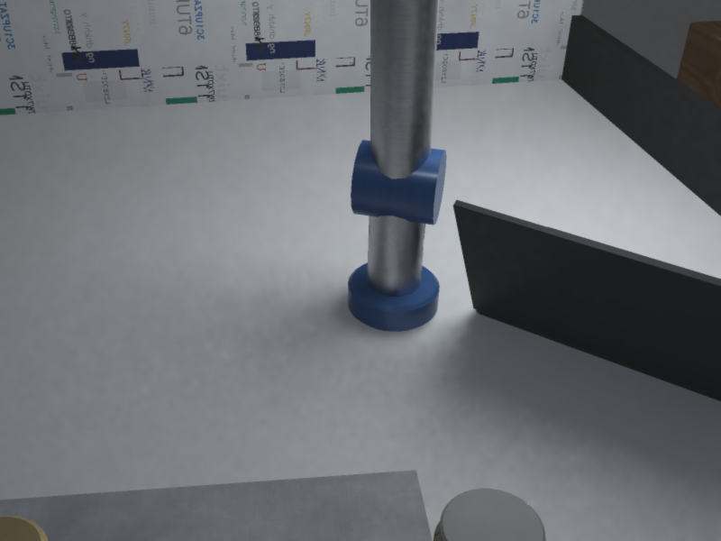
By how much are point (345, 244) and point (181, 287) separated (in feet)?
0.724

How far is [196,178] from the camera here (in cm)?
122.5

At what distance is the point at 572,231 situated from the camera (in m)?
1.126

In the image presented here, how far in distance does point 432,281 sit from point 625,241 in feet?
1.037

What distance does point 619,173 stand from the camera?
50.13 inches

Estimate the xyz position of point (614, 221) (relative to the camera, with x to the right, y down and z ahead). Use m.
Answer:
(0.352, -0.068, 1.151)

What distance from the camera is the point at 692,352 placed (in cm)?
80.0

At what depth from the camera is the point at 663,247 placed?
1097 mm

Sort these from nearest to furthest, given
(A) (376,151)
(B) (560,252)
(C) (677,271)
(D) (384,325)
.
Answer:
(C) (677,271) < (B) (560,252) < (A) (376,151) < (D) (384,325)

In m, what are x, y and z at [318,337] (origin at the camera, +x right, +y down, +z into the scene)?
(-0.046, 0.074, 0.920)

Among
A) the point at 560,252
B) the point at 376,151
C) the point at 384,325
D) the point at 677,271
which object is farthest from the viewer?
the point at 384,325

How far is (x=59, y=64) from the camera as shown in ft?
4.510

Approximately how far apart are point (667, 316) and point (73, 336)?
24.29 inches

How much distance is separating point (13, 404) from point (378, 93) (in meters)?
0.470

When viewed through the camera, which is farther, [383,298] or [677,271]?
[383,298]

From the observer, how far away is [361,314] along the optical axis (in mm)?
932

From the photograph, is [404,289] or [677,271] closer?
[677,271]

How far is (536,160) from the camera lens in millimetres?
1306

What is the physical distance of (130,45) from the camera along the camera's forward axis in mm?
1384

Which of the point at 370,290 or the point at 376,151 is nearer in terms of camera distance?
the point at 376,151

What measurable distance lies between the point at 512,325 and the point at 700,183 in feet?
1.496

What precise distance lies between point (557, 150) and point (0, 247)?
0.841 meters

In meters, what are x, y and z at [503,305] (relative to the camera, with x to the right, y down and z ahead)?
(0.158, 0.038, 0.917)
